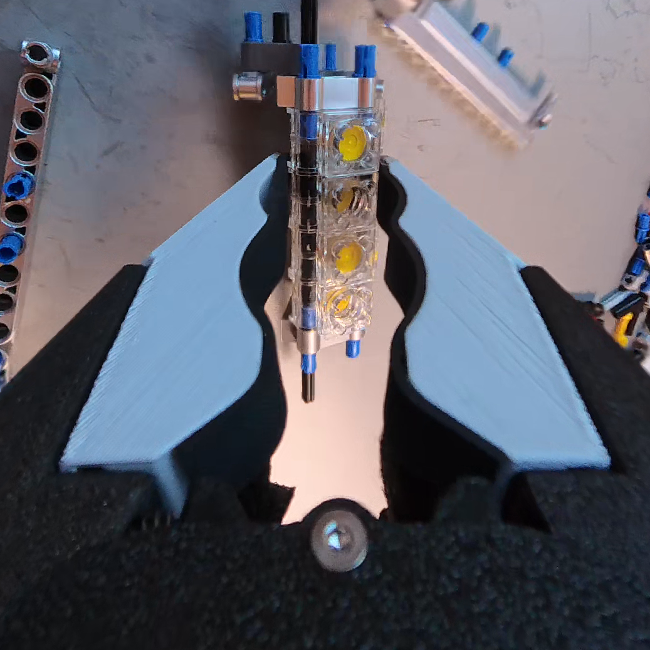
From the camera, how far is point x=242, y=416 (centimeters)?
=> 7.3cm
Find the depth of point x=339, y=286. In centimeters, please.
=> 14.5cm
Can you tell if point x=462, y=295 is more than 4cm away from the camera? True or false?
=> True
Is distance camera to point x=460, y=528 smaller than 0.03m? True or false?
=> False
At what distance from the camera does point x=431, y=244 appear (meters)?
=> 0.100m
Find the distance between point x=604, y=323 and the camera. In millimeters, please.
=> 282mm
